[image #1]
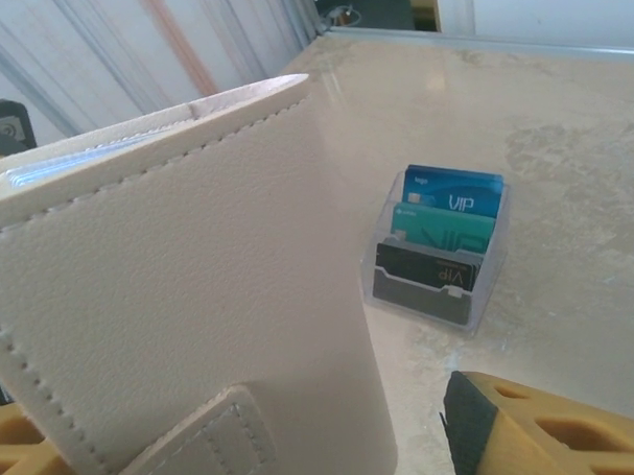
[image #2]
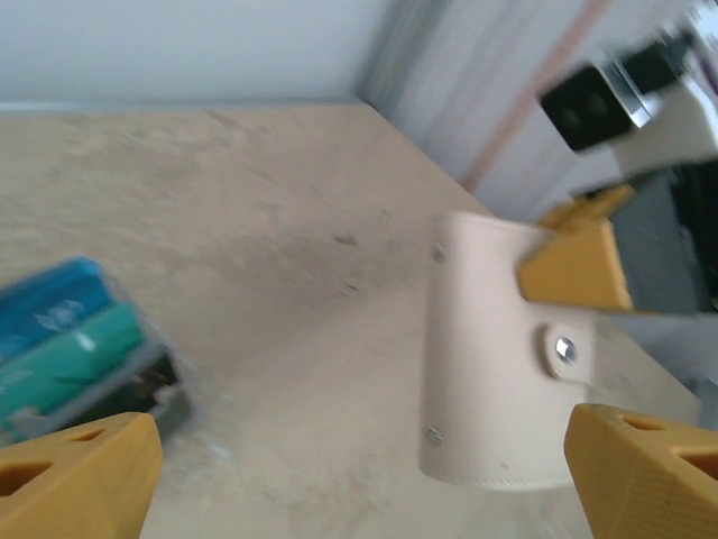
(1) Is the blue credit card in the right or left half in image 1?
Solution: right
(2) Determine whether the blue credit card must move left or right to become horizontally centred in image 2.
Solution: right
